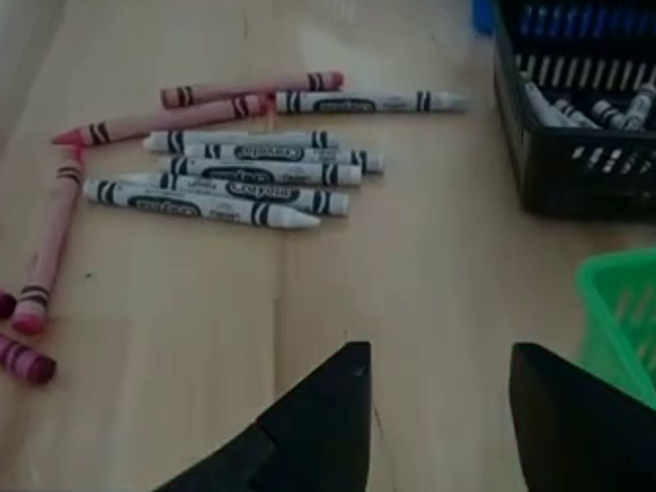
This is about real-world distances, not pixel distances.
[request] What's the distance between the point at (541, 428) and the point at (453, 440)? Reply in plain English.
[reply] It comes to 10.8 centimeters.
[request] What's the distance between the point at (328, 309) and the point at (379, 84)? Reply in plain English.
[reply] It comes to 14.1 centimeters.
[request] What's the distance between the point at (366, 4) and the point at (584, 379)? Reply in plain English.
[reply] It comes to 32.6 centimeters.
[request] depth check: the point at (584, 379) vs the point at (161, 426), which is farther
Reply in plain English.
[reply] Looks like the point at (161, 426).
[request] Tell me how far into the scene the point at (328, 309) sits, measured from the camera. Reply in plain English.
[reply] It's about 22.3 centimeters away.
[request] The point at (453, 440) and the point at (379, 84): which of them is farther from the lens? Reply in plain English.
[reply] That would be the point at (379, 84).
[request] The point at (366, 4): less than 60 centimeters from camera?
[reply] yes
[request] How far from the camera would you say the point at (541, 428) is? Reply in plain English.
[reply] Looks like 8.7 centimeters.
